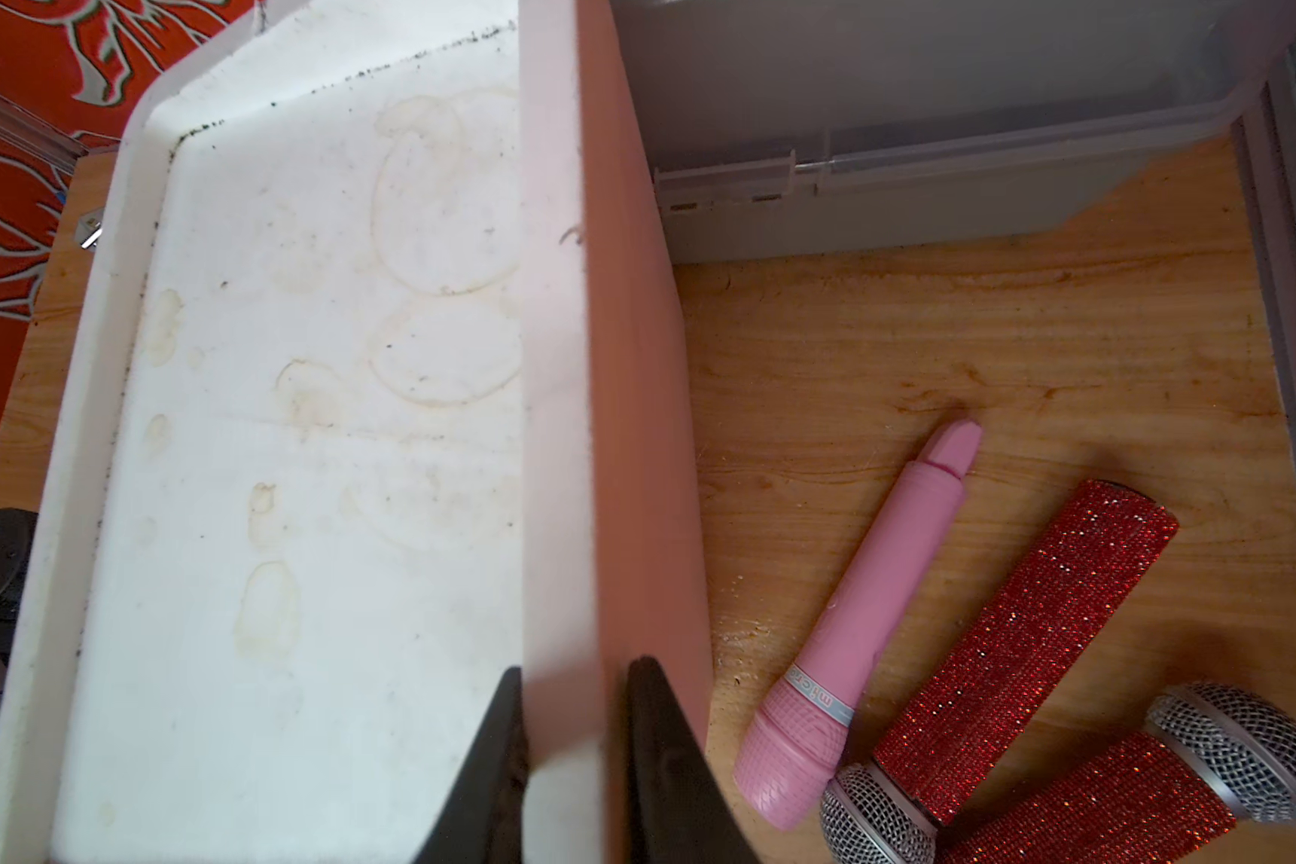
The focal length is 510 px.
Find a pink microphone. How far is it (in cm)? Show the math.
Pixel: (883, 609)
Edge pixels: (761, 815), (951, 423)
Apparent size = √((951 − 761)² + (815 − 423)²) = 436 px
Physical size ≈ 23.1 cm
Depth = focal length × physical size / apparent size = 510 × 23.1 / 436 = 27.0 cm
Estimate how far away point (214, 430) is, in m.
0.154
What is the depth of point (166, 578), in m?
0.147
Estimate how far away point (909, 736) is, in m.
0.264
